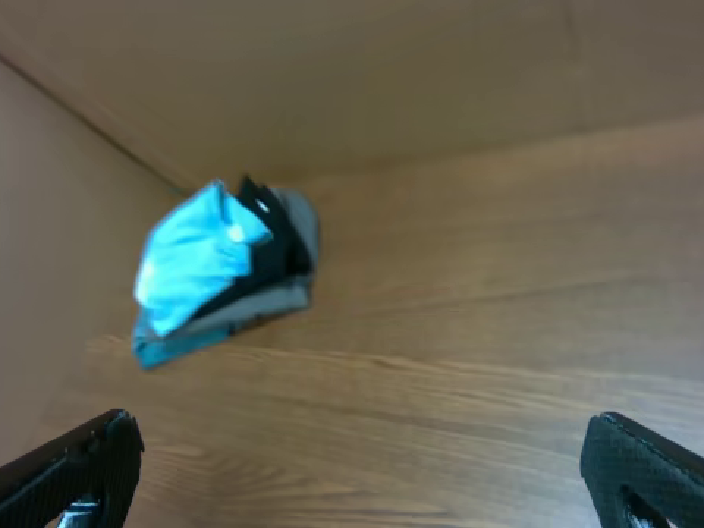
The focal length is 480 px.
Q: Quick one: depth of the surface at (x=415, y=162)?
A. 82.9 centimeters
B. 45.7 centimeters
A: A. 82.9 centimeters
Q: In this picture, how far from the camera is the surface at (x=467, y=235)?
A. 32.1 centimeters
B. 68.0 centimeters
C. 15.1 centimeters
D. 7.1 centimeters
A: B. 68.0 centimeters
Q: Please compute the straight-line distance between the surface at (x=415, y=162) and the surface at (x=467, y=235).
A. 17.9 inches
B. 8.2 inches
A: B. 8.2 inches
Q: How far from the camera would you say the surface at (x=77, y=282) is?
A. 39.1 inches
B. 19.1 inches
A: A. 39.1 inches
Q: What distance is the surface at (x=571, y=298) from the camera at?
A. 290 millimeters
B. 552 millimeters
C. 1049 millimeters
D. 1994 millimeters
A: B. 552 millimeters
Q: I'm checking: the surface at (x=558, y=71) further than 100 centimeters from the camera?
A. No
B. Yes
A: A. No
